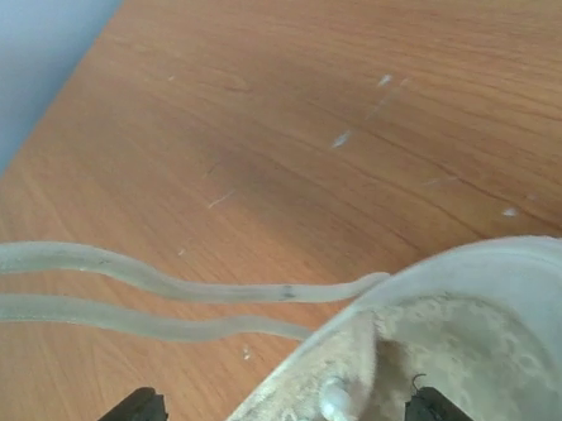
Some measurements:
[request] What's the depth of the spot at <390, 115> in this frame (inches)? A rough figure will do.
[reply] About 10 inches from the camera.
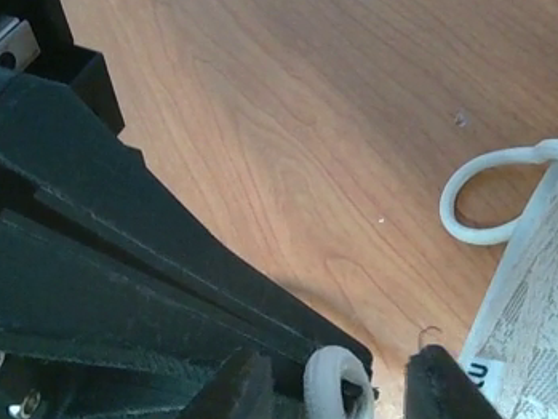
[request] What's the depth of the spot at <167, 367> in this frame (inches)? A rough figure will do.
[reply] About 4 inches from the camera.
